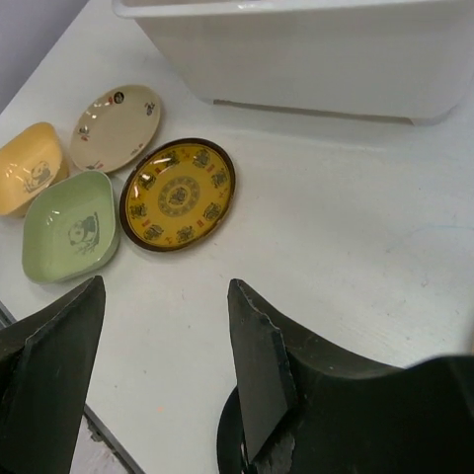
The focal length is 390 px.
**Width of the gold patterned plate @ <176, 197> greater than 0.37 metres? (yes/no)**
No

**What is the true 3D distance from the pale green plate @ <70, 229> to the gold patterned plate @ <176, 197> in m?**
0.161 metres

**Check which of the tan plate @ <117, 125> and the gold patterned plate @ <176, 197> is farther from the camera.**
The tan plate

